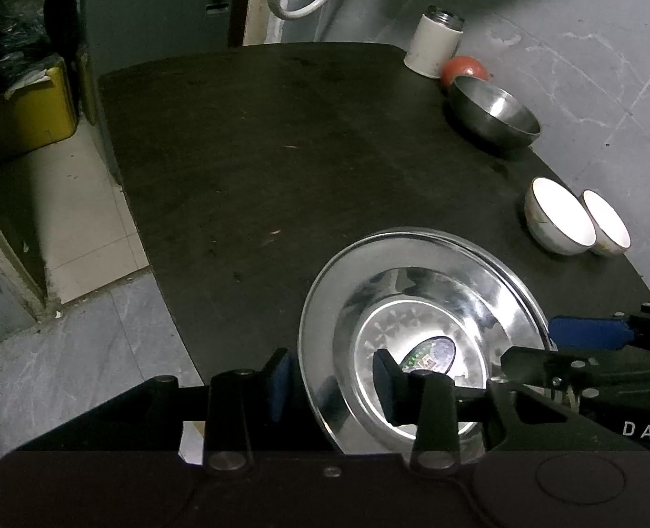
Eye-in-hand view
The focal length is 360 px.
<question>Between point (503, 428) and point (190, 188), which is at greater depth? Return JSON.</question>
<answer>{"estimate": "point (190, 188)"}</answer>
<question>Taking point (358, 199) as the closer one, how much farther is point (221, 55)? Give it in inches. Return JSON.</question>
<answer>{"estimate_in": 4.0}</answer>
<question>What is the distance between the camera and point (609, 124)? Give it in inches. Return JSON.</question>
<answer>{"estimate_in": 12.5}</answer>
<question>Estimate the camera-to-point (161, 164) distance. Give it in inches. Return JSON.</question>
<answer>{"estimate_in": 10.0}</answer>
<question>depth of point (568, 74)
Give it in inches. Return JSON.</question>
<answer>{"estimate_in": 13.2}</answer>
